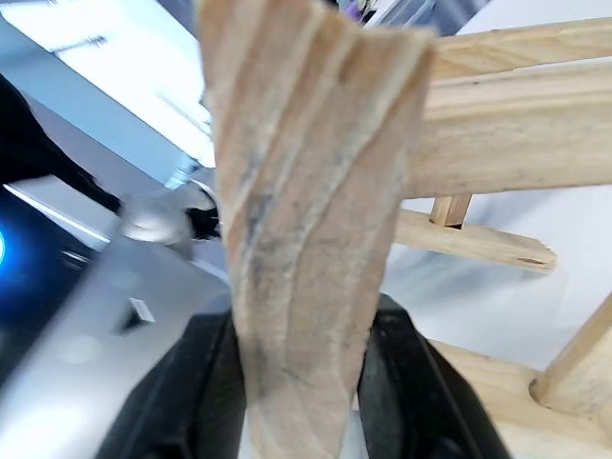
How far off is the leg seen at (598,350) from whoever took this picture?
~10.9 cm
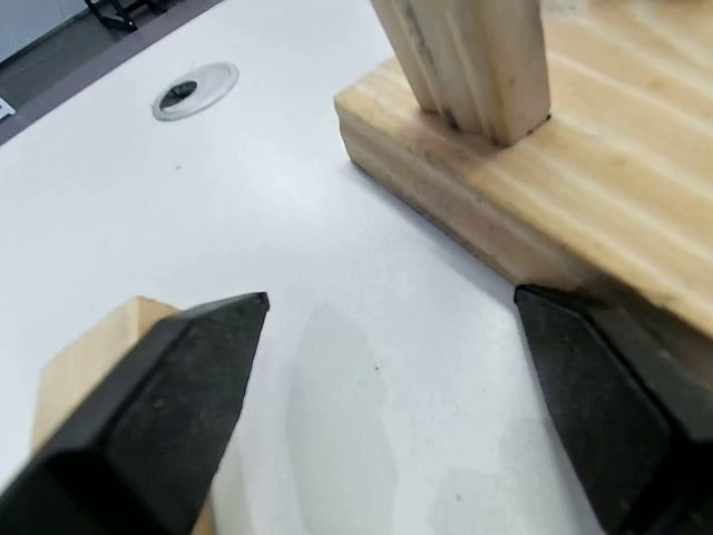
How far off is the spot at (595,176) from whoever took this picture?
~8.2 cm
